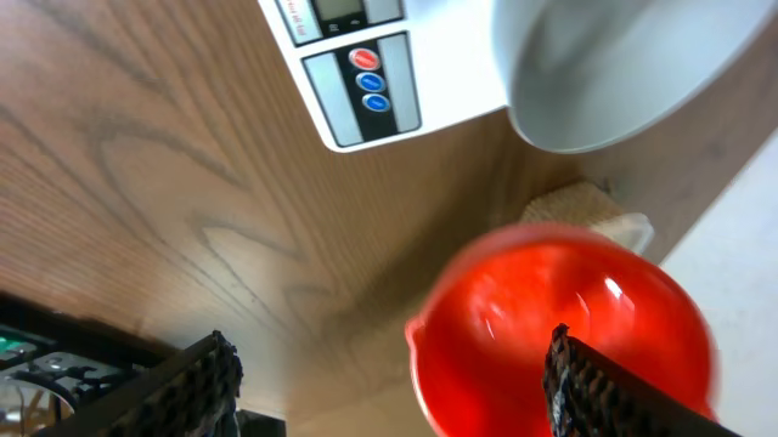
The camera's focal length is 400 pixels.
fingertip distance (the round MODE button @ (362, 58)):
16 cm
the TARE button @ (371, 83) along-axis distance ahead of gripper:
16 cm
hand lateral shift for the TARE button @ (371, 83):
1 cm to the left
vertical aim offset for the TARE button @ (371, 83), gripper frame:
4 cm up
